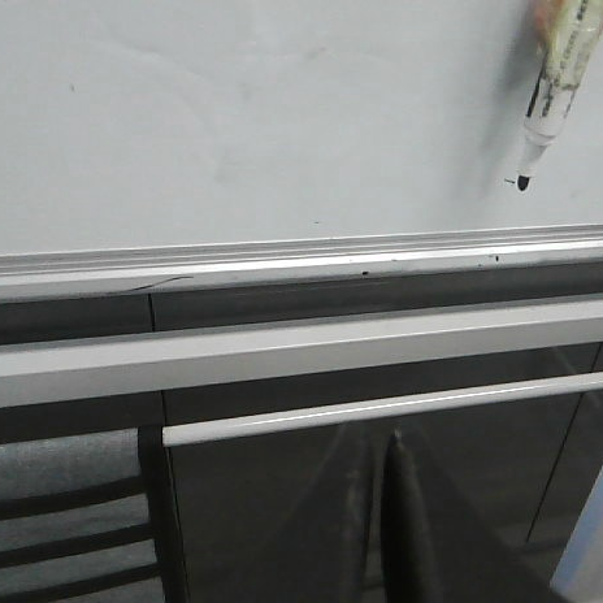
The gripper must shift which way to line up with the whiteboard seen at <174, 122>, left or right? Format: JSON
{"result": "left"}
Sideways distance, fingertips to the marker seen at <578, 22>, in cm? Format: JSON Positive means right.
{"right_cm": 7.0}
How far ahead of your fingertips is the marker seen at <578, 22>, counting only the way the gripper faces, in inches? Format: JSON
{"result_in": 5.6}
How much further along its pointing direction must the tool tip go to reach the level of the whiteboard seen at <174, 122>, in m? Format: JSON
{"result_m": 0.138}
